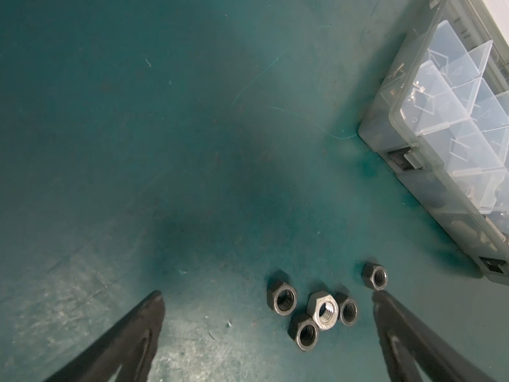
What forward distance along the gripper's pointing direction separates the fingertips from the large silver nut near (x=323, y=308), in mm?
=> 58 mm
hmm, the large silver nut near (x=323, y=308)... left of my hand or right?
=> right
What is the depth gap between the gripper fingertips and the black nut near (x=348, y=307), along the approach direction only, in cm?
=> 6.2 cm
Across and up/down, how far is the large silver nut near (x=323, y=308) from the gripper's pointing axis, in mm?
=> 49 mm right; 83 mm down
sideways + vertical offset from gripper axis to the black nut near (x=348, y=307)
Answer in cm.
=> 7.3 cm right; 8.8 cm down
